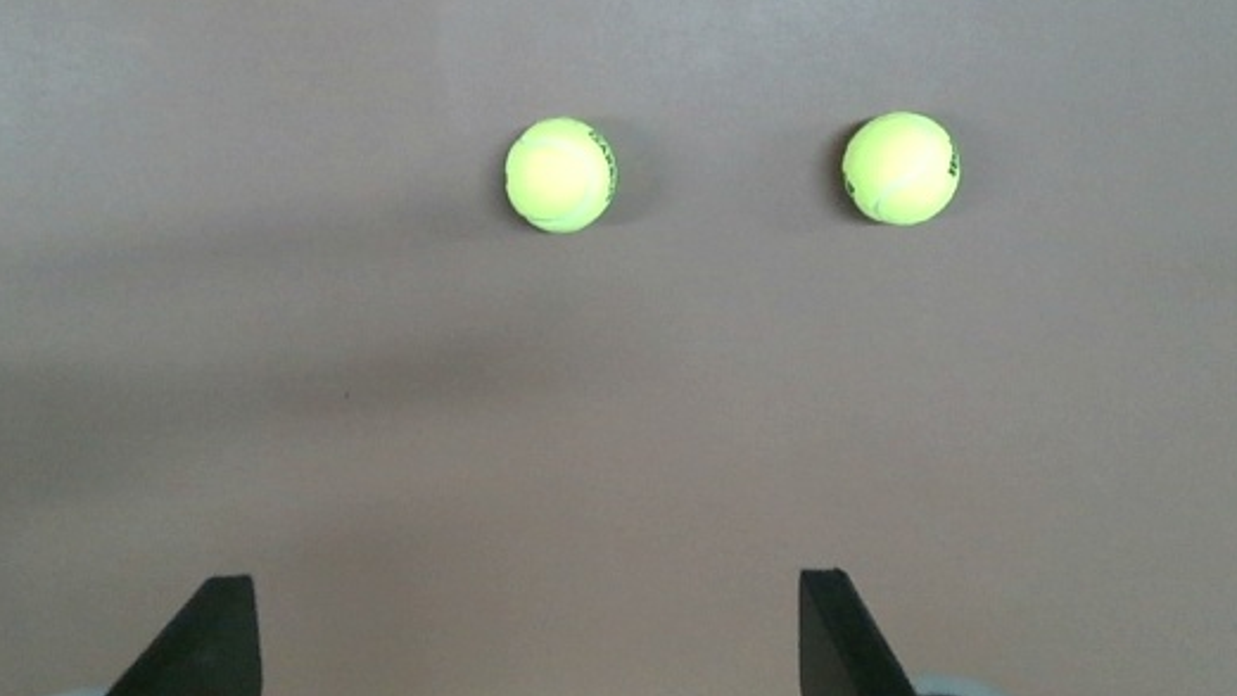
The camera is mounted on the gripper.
The yellow-green tennis ball at pixel x=561, y=167 lies at roughly 20.8 inches from the camera.
The real width of the yellow-green tennis ball at pixel x=561, y=167 is roughly 2.5 inches.
